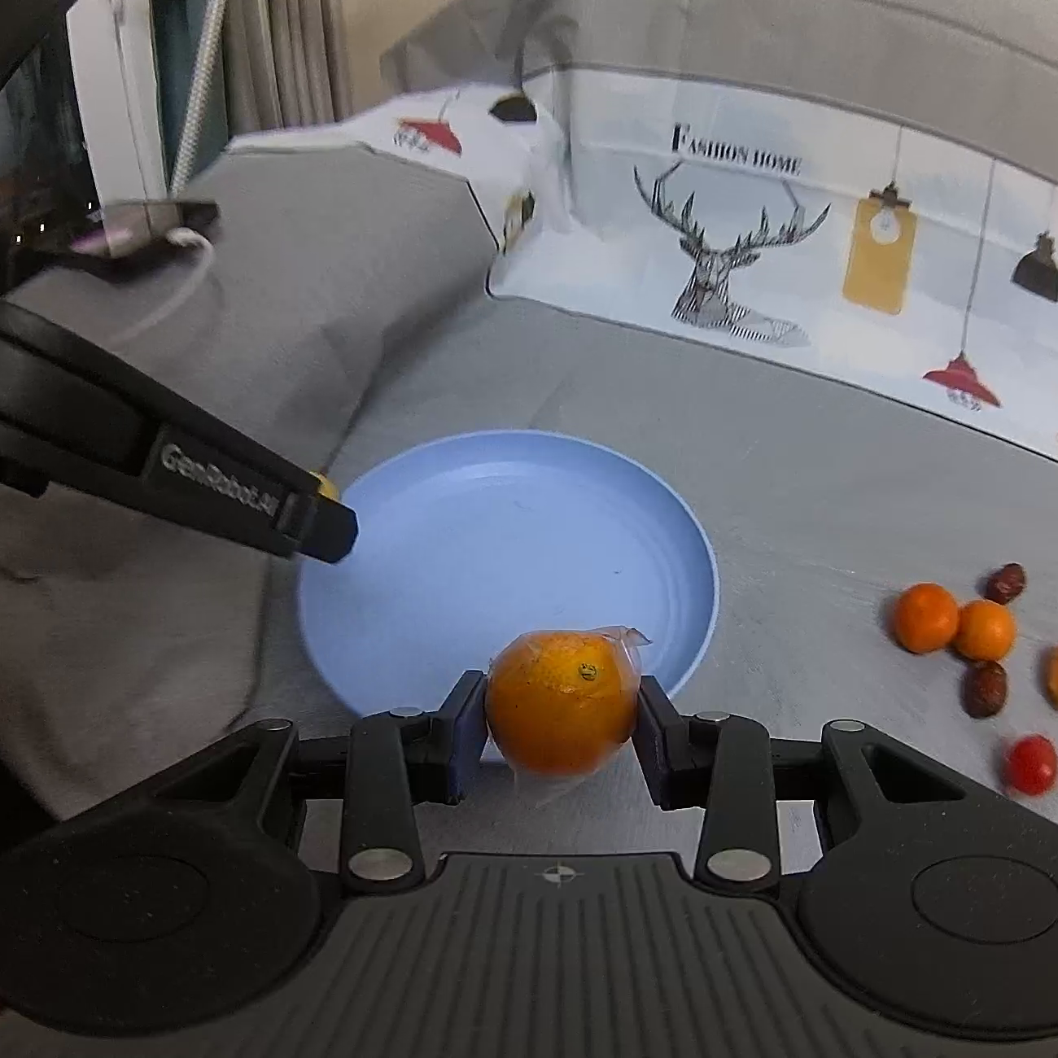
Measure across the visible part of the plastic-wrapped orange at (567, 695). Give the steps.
True size ≈ 3.1 cm
Opposite edges: (567, 631), (567, 777)
Size in pixels = 777 − 631 = 146 px
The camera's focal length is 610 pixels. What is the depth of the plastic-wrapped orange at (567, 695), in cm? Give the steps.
Distance from the camera = focal length × true size ÷ size in pixels = 610 × 3.1 ÷ 146 = 13.0 cm
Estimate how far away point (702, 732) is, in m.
0.099
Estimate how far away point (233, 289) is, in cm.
26.3
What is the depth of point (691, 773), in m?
0.093
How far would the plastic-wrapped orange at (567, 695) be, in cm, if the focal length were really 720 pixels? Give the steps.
Distance from the camera = focal length × true size ÷ size in pixels = 720 × 3.1 ÷ 146 = 15.3 cm
